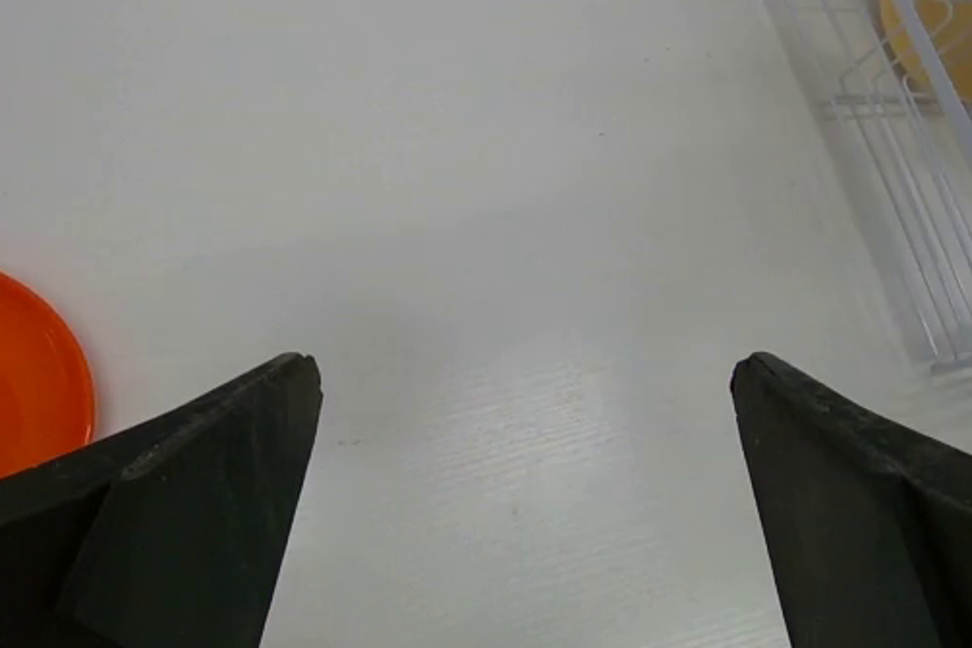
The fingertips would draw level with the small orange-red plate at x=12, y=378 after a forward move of 8.0 centimeters.
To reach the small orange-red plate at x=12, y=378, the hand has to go left.
